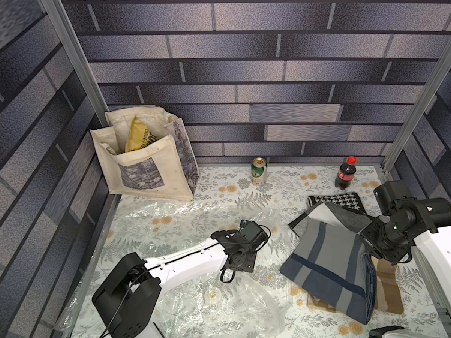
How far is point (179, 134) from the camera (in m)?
1.016
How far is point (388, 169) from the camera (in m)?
1.268
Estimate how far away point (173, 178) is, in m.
1.035
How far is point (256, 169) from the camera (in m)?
1.086
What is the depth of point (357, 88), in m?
1.000
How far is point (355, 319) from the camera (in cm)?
74.9
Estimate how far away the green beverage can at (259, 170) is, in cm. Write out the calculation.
True span ≈ 11.5 cm
Edges: (258, 184), (260, 156)
Apparent span = √((260 − 258)² + (184 − 156)²) = 28 px
Focal length ≈ 270 px
Depth = focal length × true span ÷ apparent span = 270 × 11.5 ÷ 28 = 110.9 cm
